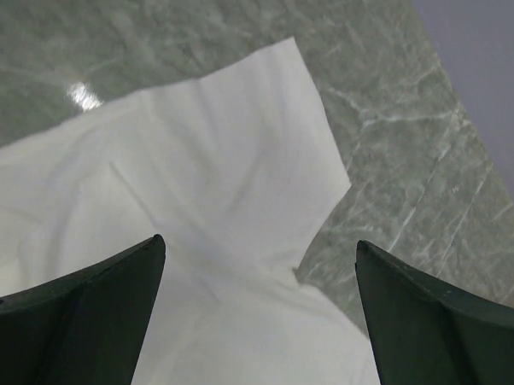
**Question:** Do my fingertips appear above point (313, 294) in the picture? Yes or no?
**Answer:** Yes.

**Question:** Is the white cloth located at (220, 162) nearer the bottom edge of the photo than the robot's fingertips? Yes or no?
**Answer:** No.

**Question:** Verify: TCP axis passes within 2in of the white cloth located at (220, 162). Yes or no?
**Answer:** No.

